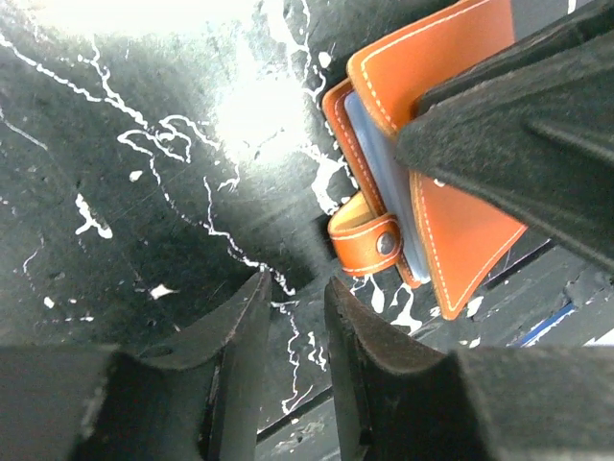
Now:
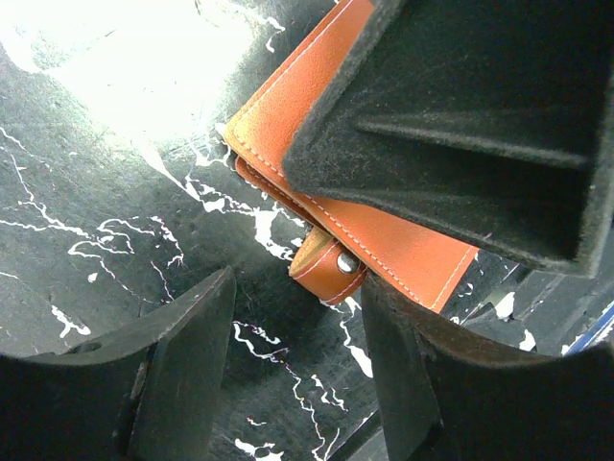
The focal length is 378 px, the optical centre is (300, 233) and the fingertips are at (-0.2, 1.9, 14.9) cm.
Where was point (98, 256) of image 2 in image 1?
[149, 154]
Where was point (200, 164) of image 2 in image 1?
[291, 89]
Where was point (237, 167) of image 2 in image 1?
[324, 106]
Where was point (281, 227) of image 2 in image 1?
[339, 181]
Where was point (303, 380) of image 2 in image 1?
[300, 335]
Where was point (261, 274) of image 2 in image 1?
[303, 223]
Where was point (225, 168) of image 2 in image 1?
[312, 103]
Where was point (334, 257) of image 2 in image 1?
[377, 234]
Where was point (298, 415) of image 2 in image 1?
[284, 367]
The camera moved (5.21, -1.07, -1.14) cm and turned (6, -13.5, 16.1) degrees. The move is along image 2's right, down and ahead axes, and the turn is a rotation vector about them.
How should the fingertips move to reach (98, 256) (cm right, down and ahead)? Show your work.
Match in image 1: (149, 154)
Lens distortion: small
With the camera's turn undone = (149, 154) rotated by (-6, 13.5, -16.1) degrees = (236, 227)
Disparity in x = 236 - 98 = 138 px
Pixels from centre = 236 - 300 = -64 px
Depth = (focal length * move right - pixels from centre * move ahead) / disparity = (378 * 5.21 - (-64) * (-1.14)) / 138 = (1969.38 - 72.96) / 138 = 1896.42 / 138 = 13.7 cm
Right of the camera = (x - centre x) * depth / focal length = (98 - 300) * 13.7 / 378 = -7.3 cm
Down from the camera = (y - centre y) * depth / focal length = (256 - 233) * 13.7 / 378 = 0.8 cm
From the fingertips = (right, down, depth) - fingertips = (-7.3, 0.8, 13.7) - (-0.2, 1.9, 14.9) = (-7.1, -1.1, -1.2) cm
Between the fingers? no
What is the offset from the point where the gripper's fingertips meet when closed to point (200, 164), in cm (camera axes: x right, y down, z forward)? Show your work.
Match in image 1: (291, 89)
Lens distortion: small
With the camera's turn undone = (291, 89) rotated by (-6, 13.5, -16.1) degrees = (345, 127)
Disparity in x = 345 - 200 = 145 px
Pixels from centre = 345 - 300 = 45 px
Depth = (focal length * move right - pixels from centre * move ahead) / disparity = (378 * 5.21 - 45 * (-1.14)) / 145 = (1969.38 - (-51.3)) / 145 = 2020.68 / 145 = 13.9 cm
Right of the camera = (x - centre x) * depth / focal length = (200 - 300) * 13.9 / 378 = -3.7 cm
Down from the camera = (y - centre y) * depth / focal length = (164 - 233) * 13.9 / 378 = -2.5 cm
From the fingertips = (right, down, depth) - fingertips = (-3.7, -2.5, 13.9) - (-0.2, 1.9, 14.9) = (-3.5, -4.4, -1.0) cm
Between the fingers? no
